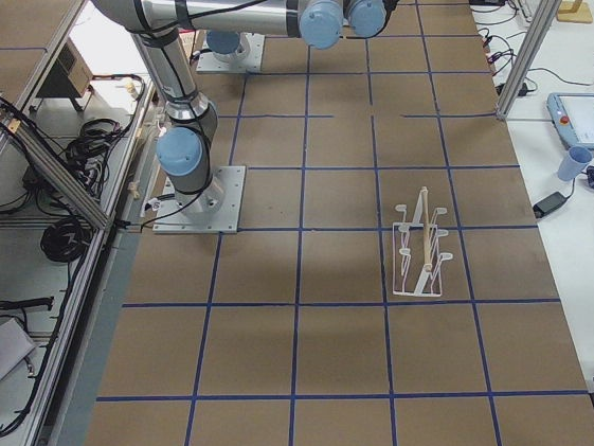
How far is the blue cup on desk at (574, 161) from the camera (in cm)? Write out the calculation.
True span ≈ 12.7 cm
Edges: (561, 176), (586, 146)
Span in the image = √((586 − 561)² + (176 − 146)²) = 39 px
Focal length ≈ 390 px
Depth = focal length × true span ÷ span in the image = 390 × 12.7 ÷ 39 = 127.0 cm
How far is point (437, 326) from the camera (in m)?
1.029
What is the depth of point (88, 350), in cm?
182.7
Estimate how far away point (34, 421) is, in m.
1.529
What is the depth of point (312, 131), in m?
1.382
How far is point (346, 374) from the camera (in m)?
0.971
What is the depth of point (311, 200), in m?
1.231
